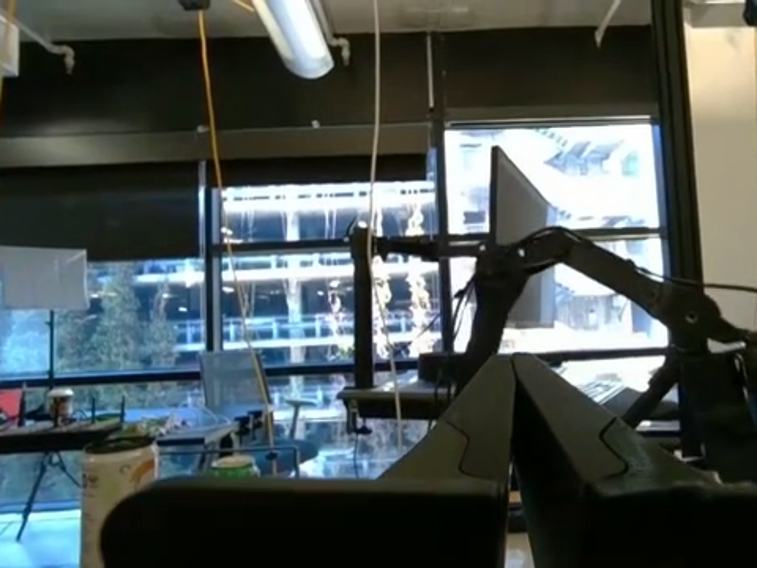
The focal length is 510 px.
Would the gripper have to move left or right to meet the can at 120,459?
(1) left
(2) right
1
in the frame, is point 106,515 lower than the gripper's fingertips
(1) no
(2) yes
2
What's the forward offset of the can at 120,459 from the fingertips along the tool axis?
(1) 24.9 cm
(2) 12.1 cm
1
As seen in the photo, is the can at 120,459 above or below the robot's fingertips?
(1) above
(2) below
2
